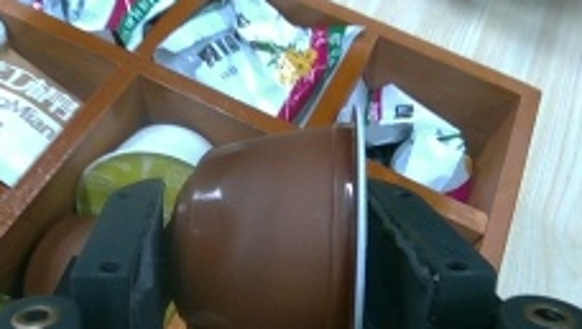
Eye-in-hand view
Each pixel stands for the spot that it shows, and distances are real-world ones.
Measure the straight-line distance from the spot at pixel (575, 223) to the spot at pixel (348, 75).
4.8 in

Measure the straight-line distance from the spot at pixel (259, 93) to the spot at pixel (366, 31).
1.8 in

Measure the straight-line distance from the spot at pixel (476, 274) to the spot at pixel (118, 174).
4.6 in

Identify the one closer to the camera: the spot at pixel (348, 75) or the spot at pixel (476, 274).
The spot at pixel (476, 274)

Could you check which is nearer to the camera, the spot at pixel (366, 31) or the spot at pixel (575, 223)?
The spot at pixel (366, 31)

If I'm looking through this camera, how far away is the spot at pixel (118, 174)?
6.4 in

